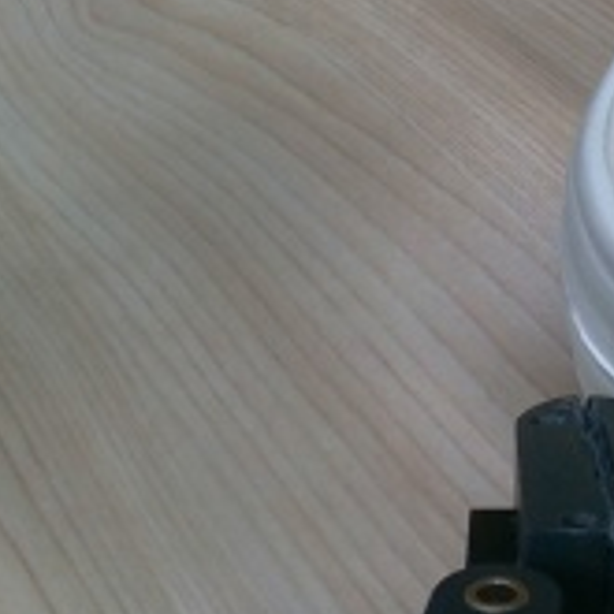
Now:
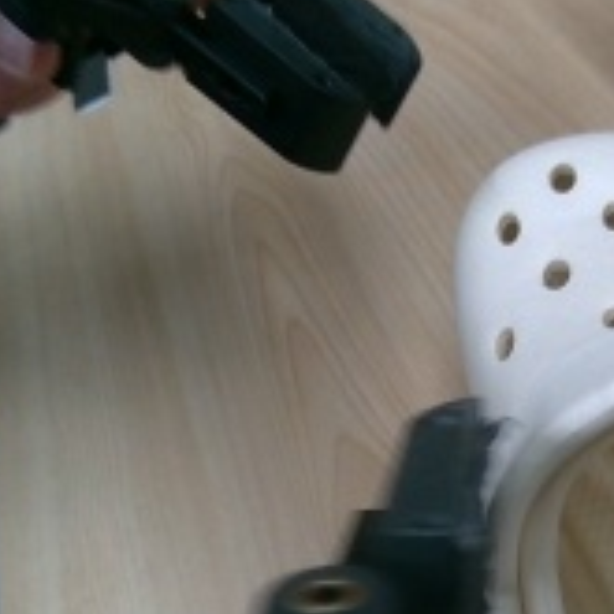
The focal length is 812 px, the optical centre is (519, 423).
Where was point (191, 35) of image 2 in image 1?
moved
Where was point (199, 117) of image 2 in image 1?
out of view
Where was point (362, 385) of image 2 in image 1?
out of view
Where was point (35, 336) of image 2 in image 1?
out of view
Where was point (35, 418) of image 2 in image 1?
out of view
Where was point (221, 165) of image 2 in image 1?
out of view
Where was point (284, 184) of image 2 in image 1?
out of view
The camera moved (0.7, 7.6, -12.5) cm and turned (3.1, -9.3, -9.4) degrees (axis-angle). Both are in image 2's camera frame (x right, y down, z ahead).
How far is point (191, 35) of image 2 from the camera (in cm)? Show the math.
Match in image 1: it moved, so can't triangulate
Depth by eye ≈ 17.6 cm
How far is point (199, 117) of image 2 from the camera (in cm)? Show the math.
Match in image 1: out of view, so can't triangulate
Depth by eye ≈ 38.6 cm
